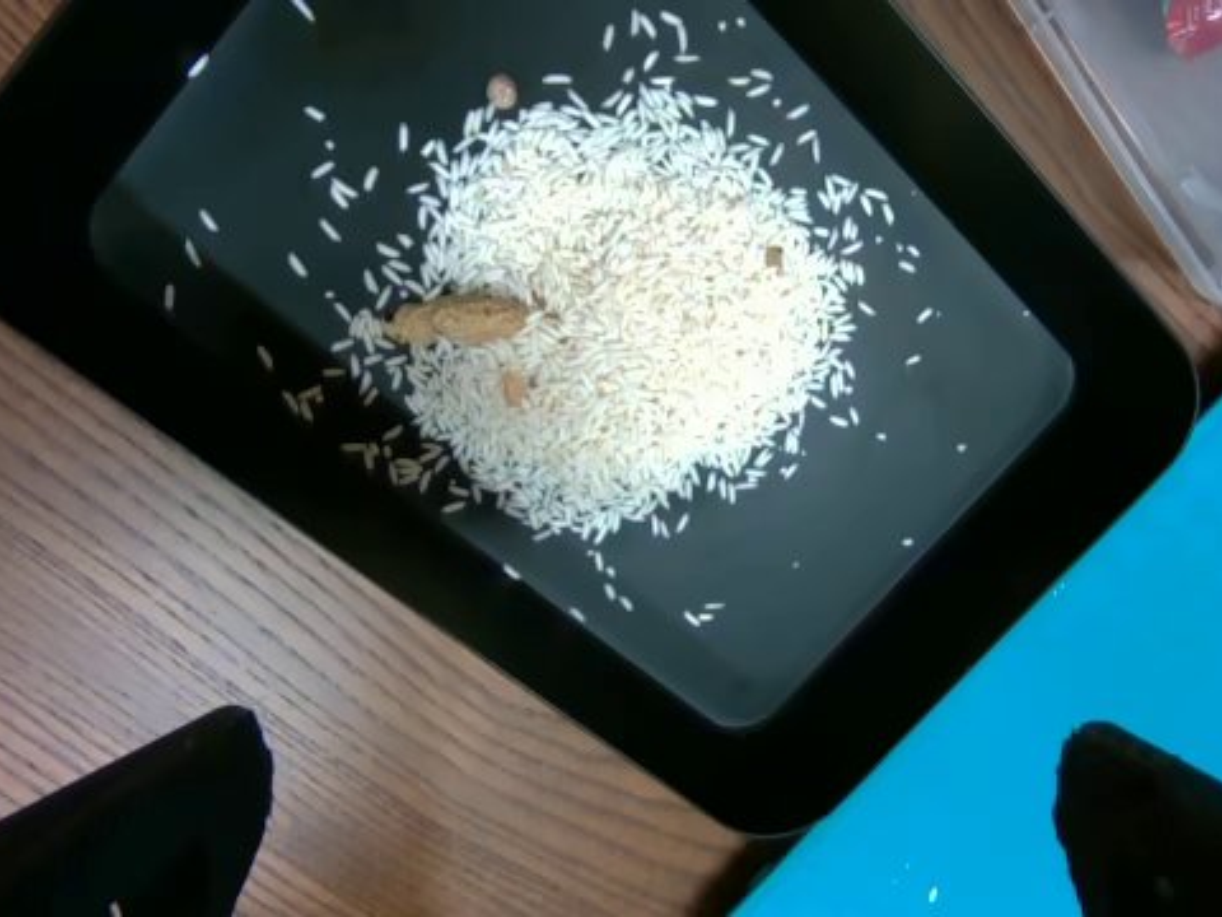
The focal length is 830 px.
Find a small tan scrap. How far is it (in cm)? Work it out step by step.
Pixel: (469, 319)
Endpoints: (390, 320), (525, 320)
Size in pixels = 525 − 390 = 135 px
Real size ≈ 3.7 cm
Distance = focal length × real size ÷ size in pixels = 830 × 3.7 ÷ 135 = 22.7 cm
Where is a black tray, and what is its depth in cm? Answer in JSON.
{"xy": [757, 709], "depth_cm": 27.7}
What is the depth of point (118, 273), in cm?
21.3
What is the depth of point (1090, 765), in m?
0.089
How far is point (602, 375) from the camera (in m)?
0.236
